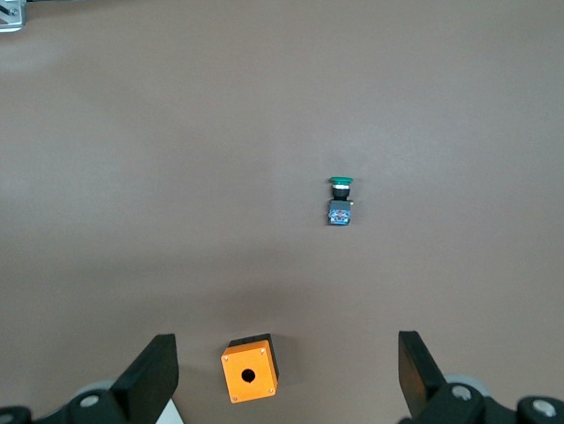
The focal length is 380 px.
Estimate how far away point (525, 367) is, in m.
0.65
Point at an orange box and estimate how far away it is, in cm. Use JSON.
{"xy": [248, 363], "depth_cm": 59.3}
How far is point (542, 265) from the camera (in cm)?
63.9
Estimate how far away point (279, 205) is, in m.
0.65
